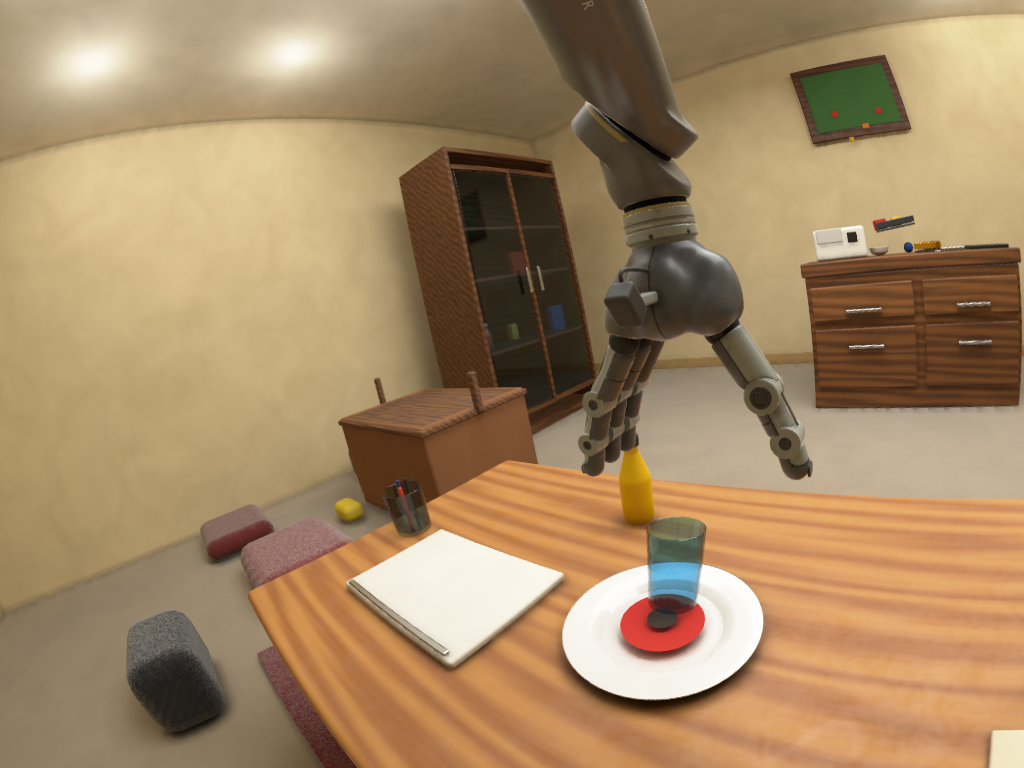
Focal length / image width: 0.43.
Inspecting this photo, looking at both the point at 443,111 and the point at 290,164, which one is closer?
the point at 290,164

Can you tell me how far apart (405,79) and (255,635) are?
3369 millimetres

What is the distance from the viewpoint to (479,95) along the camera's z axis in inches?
121.43

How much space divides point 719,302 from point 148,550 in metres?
3.11

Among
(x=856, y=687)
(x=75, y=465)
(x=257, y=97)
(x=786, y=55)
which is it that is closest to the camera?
(x=856, y=687)

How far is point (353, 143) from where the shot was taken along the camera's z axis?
9.780 ft

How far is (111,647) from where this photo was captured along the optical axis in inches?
41.26

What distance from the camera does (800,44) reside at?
7.436ft

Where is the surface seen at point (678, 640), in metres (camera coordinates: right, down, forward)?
(0.199, 0.306, 0.438)

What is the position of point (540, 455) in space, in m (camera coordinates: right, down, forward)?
(0.169, 0.425, 2.586)

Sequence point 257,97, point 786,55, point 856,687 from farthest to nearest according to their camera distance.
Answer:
1. point 786,55
2. point 257,97
3. point 856,687

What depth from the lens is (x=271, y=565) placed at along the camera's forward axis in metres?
1.44

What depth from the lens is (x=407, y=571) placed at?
0.73m

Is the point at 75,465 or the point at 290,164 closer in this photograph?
the point at 75,465

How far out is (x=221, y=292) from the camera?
7.725ft

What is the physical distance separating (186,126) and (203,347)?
1564mm

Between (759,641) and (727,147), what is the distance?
386.8 cm

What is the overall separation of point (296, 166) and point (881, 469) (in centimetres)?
389.4

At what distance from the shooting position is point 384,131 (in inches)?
124.85

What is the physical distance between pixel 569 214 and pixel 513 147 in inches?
37.69

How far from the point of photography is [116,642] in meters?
1.09

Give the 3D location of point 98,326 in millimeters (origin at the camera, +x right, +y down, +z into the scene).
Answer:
(-2450, -341, 1773)

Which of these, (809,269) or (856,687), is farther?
(809,269)
